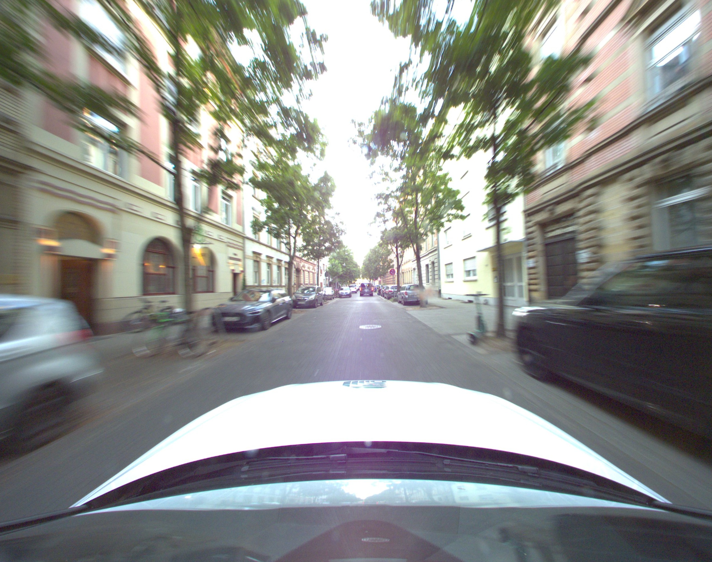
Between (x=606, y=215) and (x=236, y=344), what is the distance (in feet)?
35.1

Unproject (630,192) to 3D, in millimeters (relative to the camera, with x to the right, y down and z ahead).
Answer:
(6698, -2137, 6631)

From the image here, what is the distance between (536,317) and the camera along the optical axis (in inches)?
153

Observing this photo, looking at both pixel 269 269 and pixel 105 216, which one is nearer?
pixel 105 216

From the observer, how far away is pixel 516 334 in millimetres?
4469

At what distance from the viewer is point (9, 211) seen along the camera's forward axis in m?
6.00

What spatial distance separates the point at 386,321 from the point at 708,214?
27.9 feet

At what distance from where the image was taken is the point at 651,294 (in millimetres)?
2422

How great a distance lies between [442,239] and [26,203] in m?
22.5

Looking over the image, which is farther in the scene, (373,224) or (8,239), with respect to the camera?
(373,224)

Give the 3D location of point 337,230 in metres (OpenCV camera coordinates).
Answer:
(-2.03, -4.19, 23.30)

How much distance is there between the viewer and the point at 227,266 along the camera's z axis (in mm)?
15843

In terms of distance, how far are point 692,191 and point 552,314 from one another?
543 cm

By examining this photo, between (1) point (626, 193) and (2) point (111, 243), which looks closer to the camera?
(1) point (626, 193)

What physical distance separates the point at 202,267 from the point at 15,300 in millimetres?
11987

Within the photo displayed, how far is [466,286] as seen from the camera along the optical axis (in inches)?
706

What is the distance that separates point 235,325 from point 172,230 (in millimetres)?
5854

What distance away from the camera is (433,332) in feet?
26.6

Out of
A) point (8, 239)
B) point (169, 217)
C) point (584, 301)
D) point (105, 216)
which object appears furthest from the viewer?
point (169, 217)

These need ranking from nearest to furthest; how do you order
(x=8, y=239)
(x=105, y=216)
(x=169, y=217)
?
(x=8, y=239) → (x=105, y=216) → (x=169, y=217)

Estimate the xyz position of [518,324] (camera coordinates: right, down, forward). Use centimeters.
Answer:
(262, 74, 443)

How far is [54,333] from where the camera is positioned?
2.88 m

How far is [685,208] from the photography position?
626 cm
